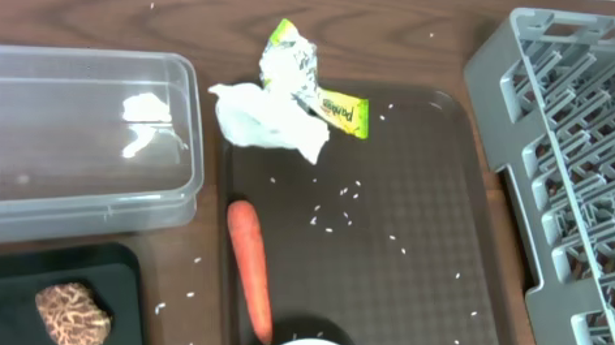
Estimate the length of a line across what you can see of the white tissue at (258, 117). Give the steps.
True size: about 12.2 cm
Endpoints: (215, 107), (329, 134)
Apparent size = sqrt((329 - 215)^2 + (134 - 107)^2) = 117 px
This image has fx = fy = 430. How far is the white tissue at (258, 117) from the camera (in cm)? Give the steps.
Depth = focal length * true size / apparent size = 430 * 12.2 / 117 = 44.8 cm
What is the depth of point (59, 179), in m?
0.388
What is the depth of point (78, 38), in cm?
44.0
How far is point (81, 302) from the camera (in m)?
0.343
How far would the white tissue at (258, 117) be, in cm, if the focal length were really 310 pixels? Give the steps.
Depth = focal length * true size / apparent size = 310 * 12.2 / 117 = 32.3 cm
